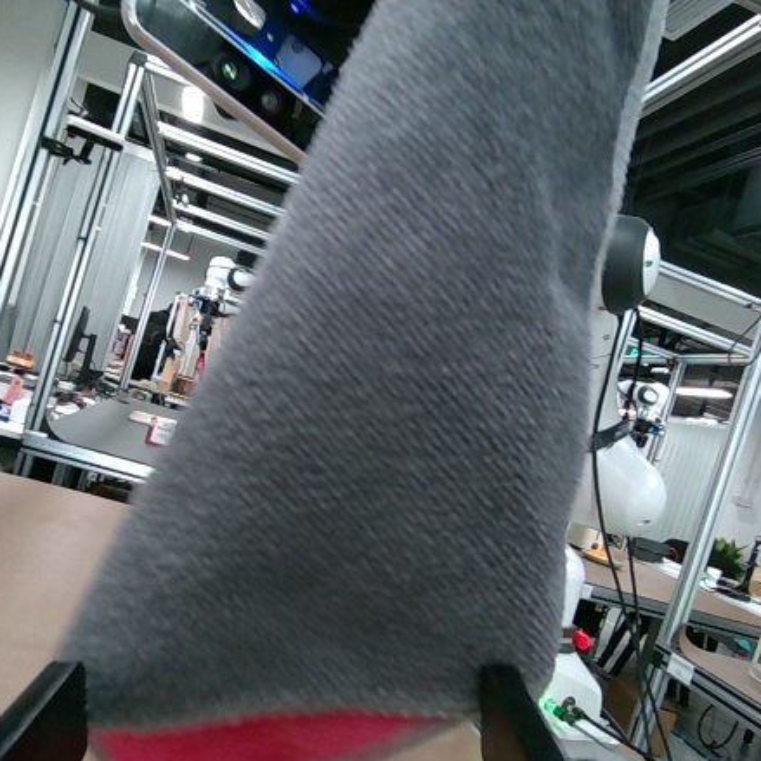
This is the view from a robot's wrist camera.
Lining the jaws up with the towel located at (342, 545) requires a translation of 1.3cm right and 3.9cm up.
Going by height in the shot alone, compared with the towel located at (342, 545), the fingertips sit lower.
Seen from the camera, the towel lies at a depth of 14.0cm.
